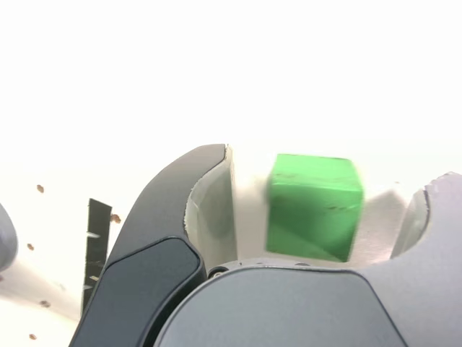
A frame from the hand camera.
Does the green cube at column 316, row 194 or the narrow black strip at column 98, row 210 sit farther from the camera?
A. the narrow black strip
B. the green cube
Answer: A. the narrow black strip
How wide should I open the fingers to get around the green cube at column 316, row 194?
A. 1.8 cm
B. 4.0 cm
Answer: B. 4.0 cm
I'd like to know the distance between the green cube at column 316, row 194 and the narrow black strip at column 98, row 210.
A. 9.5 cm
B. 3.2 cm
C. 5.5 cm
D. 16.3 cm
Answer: D. 16.3 cm
